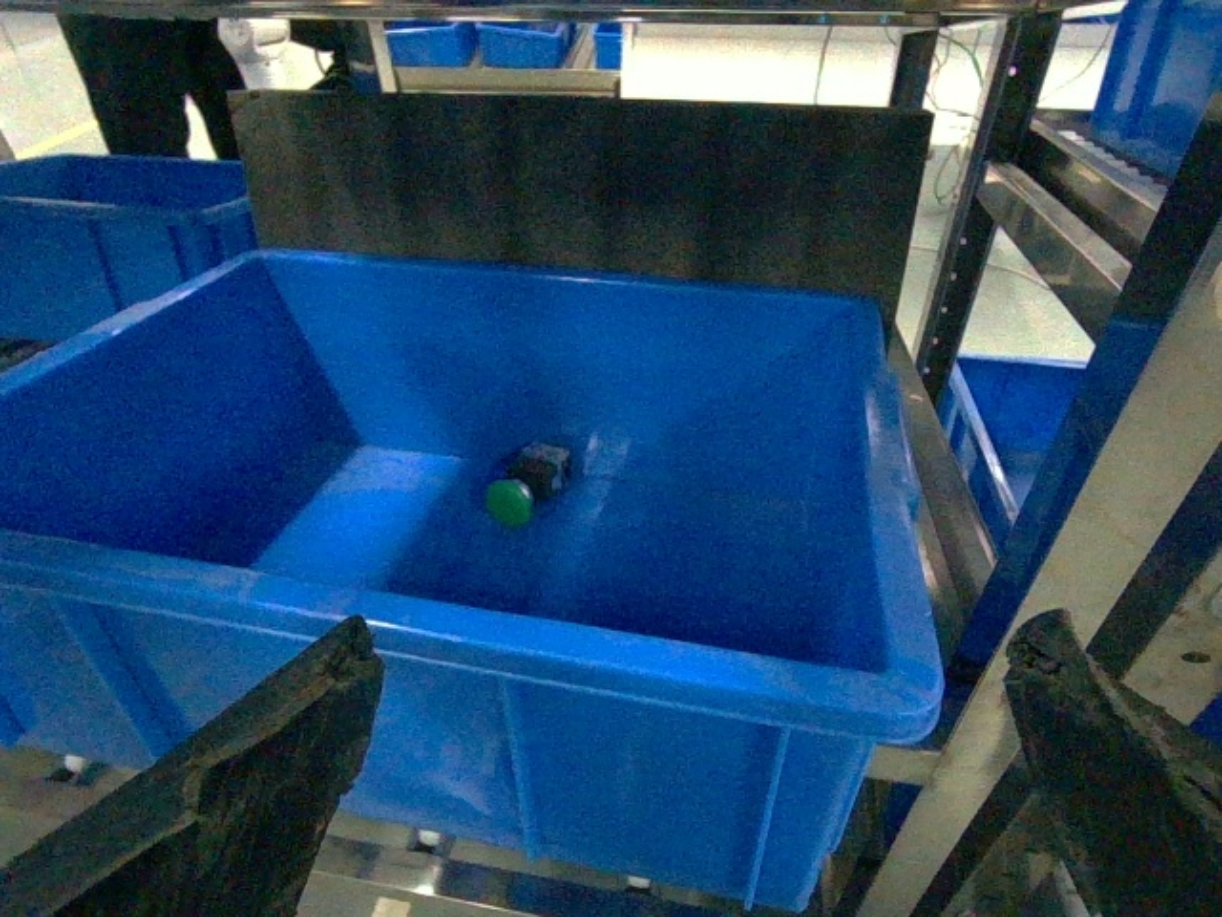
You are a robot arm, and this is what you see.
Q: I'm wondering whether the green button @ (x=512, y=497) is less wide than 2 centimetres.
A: no
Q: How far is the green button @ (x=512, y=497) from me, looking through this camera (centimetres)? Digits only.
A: 54.5
